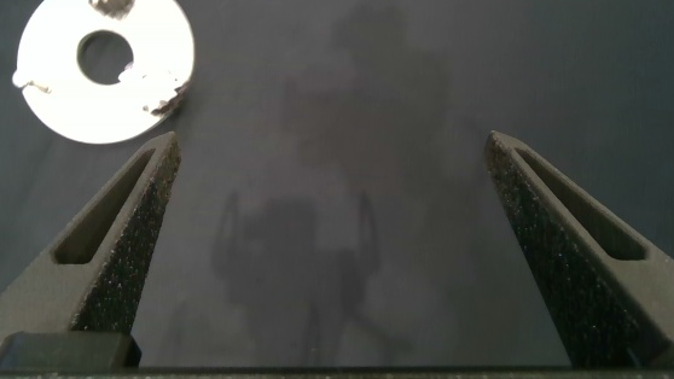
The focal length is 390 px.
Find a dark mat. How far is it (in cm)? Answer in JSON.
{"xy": [411, 88], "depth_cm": 32.5}
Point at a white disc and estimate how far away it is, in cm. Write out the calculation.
Position in the image: (106, 59)
Edges: (17, 66), (193, 56)
Apparent size = √((193 − 17)² + (66 − 56)²) = 176 px
True size ≈ 14.1 cm
Distance = focal length × true size ÷ apparent size = 390 × 14.1 ÷ 176 = 31.2 cm
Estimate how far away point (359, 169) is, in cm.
31.9
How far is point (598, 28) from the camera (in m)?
0.334
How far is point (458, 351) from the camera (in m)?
0.309
